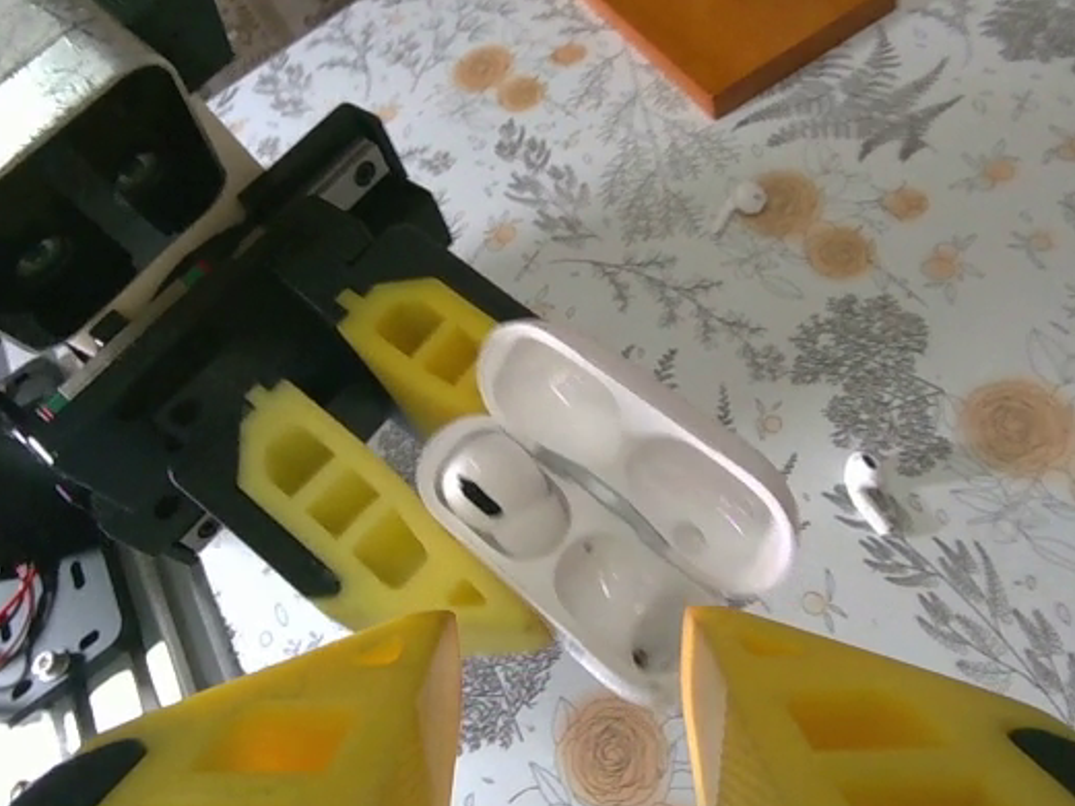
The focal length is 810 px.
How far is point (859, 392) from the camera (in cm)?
33.1
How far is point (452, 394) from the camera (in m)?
0.147
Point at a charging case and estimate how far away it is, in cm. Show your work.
Pixel: (607, 596)
Endpoints: (511, 586), (686, 405)
Size in pixels = sqrt((686 - 511)**2 + (586 - 405)**2) = 252 px
True size ~ 4.0 cm
Depth = focal length * true size / size in pixels = 810 * 4.0 / 252 = 12.9 cm
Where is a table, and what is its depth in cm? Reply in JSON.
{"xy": [1051, 157], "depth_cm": 36.2}
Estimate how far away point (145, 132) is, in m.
0.110
